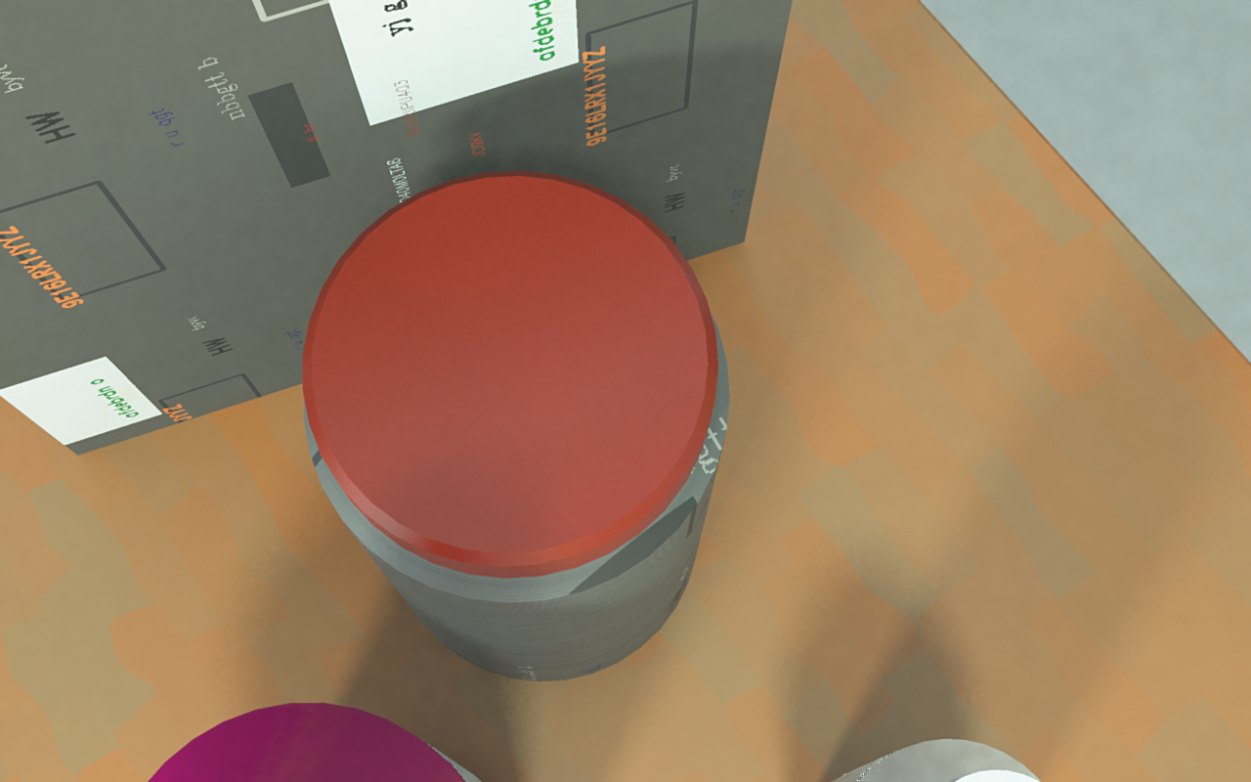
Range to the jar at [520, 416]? around 27.6 centimetres
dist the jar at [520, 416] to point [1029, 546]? around 19.6 centimetres
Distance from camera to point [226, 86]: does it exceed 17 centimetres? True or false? true
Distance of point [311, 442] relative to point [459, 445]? around 3.6 centimetres
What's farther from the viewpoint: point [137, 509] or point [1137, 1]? point [1137, 1]
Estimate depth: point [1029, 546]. around 42.2 centimetres
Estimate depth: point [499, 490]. around 27.3 centimetres
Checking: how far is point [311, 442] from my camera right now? around 29.5 centimetres
